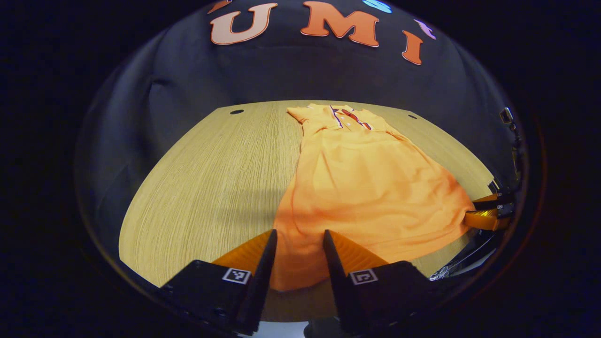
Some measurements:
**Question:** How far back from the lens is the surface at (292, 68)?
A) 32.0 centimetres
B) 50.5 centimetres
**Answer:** B

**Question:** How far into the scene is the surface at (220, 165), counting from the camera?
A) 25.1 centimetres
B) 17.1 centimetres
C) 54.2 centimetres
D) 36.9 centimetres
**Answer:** A

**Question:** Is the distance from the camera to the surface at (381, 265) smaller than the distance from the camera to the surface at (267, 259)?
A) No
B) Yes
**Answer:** B

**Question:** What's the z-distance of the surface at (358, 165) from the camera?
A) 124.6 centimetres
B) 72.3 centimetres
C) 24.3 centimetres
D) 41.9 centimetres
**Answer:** C

